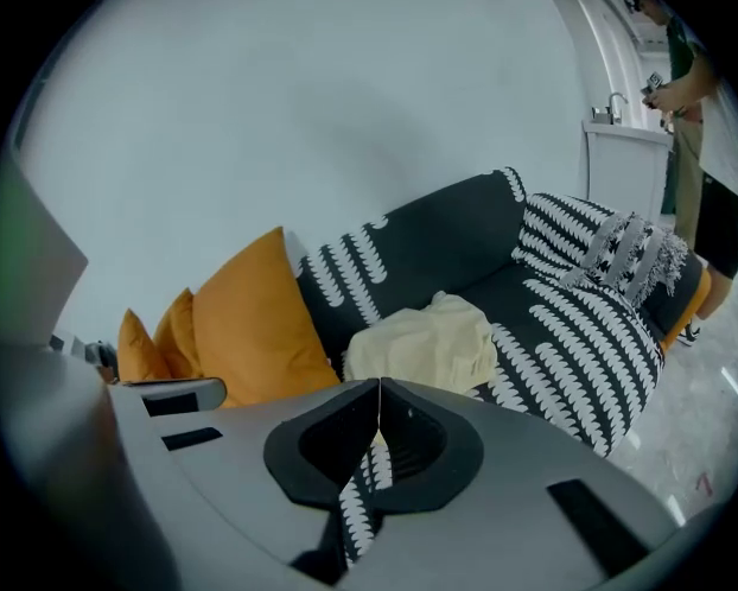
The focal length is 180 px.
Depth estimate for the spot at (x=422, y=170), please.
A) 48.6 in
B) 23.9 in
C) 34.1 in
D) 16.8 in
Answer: D
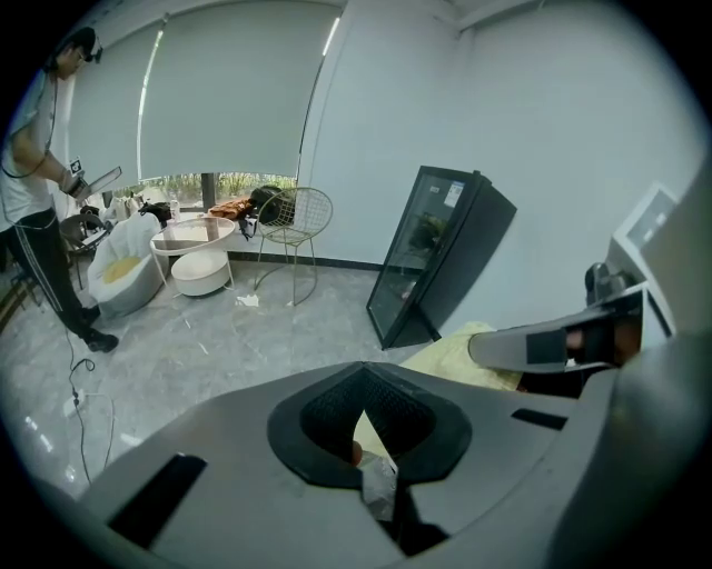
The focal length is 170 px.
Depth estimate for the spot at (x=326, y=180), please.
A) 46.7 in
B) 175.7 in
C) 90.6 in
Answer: A
